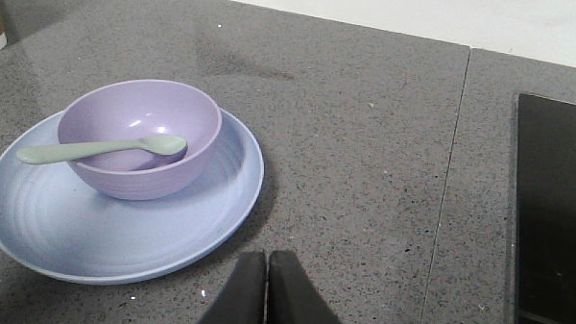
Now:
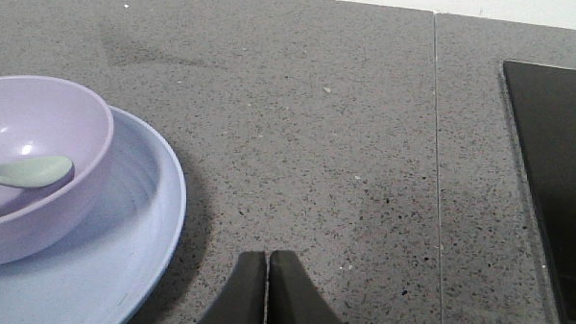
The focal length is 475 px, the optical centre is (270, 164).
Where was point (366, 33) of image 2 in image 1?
[409, 61]
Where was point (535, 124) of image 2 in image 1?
[532, 145]
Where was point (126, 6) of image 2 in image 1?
[219, 26]
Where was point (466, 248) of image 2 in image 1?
[457, 227]
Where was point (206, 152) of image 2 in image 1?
[276, 143]
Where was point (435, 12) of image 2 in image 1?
[471, 47]
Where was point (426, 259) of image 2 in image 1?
[427, 231]
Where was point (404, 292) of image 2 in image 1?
[407, 250]
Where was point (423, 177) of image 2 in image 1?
[436, 176]
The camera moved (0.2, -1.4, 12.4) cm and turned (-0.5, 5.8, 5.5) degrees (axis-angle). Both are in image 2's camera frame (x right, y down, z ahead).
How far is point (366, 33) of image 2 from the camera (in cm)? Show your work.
Match in image 1: (409, 61)
Lens distortion: small
With the camera's turn undone = (409, 61) rotated by (0.5, -5.8, -5.5) degrees = (348, 49)
Parallax in x = 348 - 366 = -18 px
Pixels from centre = 348 - 270 = 78 px
Depth = (focal length × move right - pixels from centre × move ahead) / parallax = (475 × 0.2 - 78 × 12.4) / (-18) = (95 - 967.2) / (-18) = -872.2 / (-18) = 48.5 cm
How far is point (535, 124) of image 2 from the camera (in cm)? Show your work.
Match in image 1: (532, 145)
Lens distortion: small
With the camera's turn undone = (532, 145) rotated by (0.5, -5.8, -5.5) degrees = (470, 120)
Parallax in x = 470 - 535 = -65 px
Pixels from centre = 470 - 270 = 200 px
Depth = (focal length × move right - pixels from centre × move ahead) / parallax = (475 × 0.2 - 200 × 12.4) / (-65) = (95 - 2480) / (-65) = -2385 / (-65) = 36.7 cm
